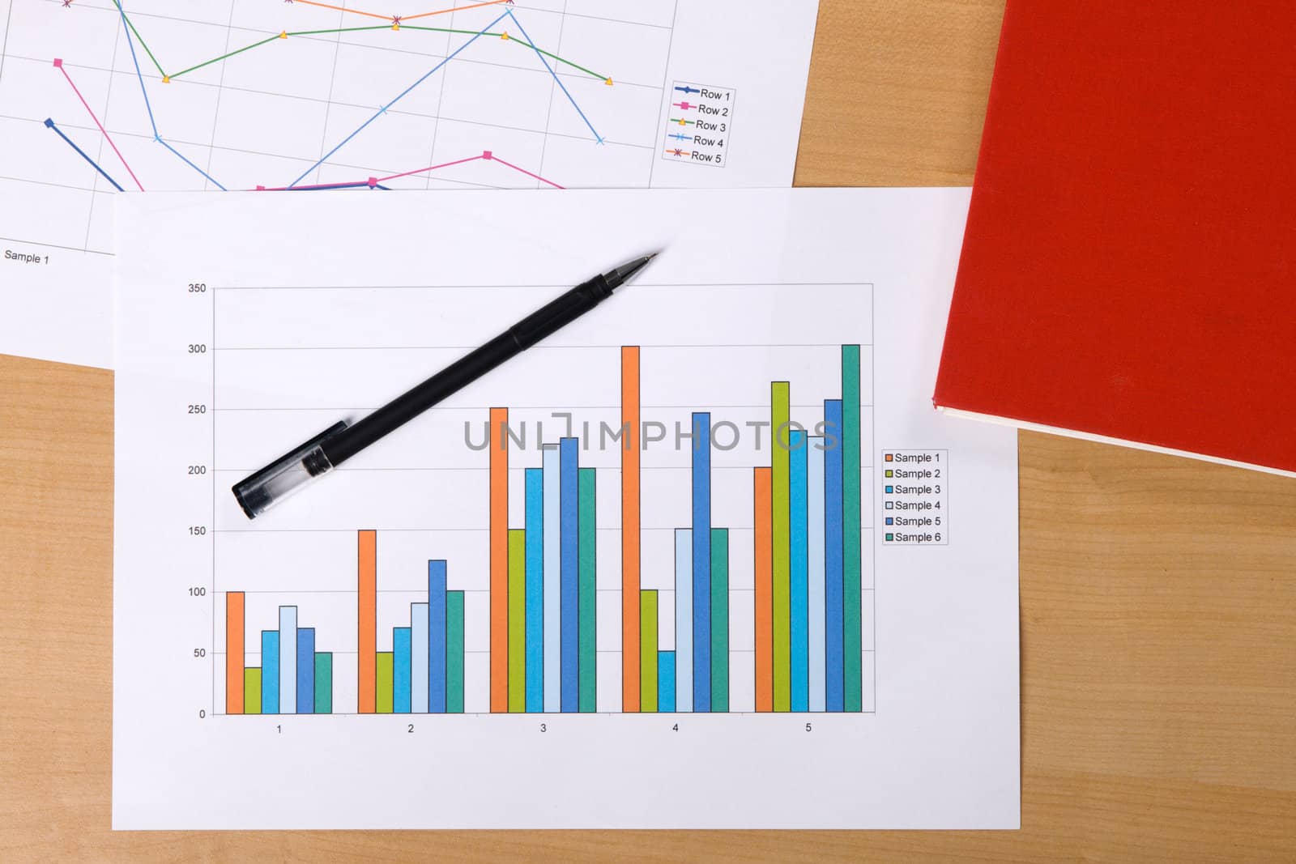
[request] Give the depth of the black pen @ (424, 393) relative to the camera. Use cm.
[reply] Looks like 32.9 cm.
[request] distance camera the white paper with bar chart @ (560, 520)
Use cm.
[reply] Somewhere near 33.4 cm.
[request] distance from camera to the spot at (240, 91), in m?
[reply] The spot at (240, 91) sits about 0.335 m away.
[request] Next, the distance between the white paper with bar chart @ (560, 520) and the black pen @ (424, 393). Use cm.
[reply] They're about 6.1 cm apart.
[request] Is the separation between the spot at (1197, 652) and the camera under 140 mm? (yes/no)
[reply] No.
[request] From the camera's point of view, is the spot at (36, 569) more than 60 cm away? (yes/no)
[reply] No.
